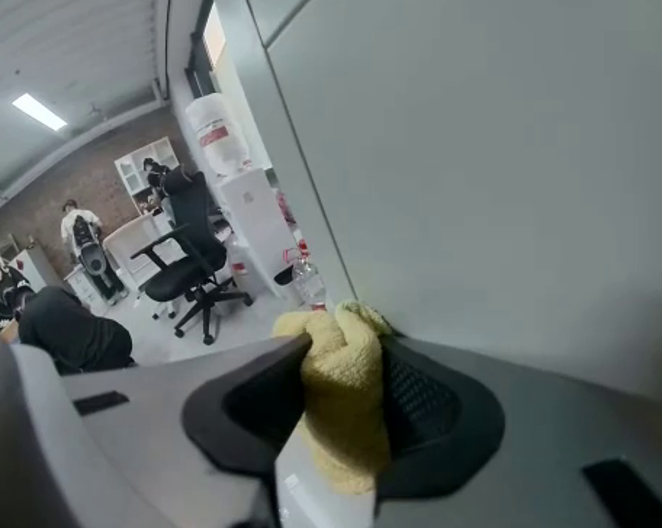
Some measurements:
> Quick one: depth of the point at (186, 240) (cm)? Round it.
119 centimetres
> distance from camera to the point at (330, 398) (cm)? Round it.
9 centimetres
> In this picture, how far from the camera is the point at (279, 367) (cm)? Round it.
8 centimetres
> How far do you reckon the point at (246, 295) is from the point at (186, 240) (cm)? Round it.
59 centimetres
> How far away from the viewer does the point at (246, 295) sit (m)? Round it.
1.59 metres
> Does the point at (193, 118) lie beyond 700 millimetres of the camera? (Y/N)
Y
